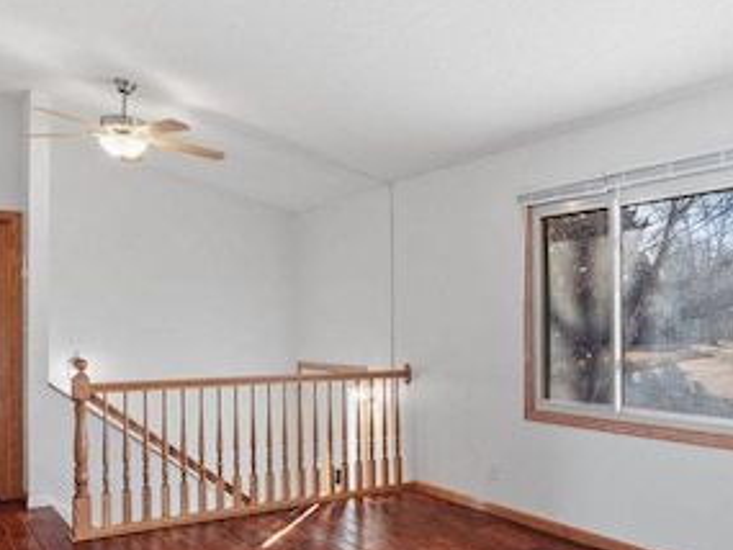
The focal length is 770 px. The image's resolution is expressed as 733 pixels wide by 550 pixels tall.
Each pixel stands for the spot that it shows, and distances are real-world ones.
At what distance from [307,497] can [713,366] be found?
2.87 meters

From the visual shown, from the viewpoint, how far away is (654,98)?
3.64 metres

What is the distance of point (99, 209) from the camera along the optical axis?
7.10 meters

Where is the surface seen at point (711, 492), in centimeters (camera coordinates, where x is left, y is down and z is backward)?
(-158, 100, -329)

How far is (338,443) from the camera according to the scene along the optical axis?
569 cm

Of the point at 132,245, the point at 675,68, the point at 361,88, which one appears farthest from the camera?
the point at 132,245

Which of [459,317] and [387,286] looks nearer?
[459,317]

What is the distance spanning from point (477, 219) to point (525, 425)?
4.49ft

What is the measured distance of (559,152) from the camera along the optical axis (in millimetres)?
4333

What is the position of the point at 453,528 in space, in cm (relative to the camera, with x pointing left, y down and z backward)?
(-52, 149, -442)

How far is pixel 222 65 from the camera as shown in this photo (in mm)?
4454

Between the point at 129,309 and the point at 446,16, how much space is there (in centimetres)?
471

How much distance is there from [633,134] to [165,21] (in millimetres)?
2367

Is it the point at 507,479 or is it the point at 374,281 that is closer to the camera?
the point at 507,479

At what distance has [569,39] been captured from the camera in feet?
10.7

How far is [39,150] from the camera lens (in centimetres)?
588

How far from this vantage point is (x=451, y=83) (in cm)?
395

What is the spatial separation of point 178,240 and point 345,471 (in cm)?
305

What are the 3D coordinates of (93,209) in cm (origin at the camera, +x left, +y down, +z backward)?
(224, -53, -708)

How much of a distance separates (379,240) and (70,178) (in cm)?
271

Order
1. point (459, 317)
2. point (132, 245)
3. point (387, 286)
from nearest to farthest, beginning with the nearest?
1. point (459, 317)
2. point (387, 286)
3. point (132, 245)

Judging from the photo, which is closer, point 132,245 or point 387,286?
point 387,286

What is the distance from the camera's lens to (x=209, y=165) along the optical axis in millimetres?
6933
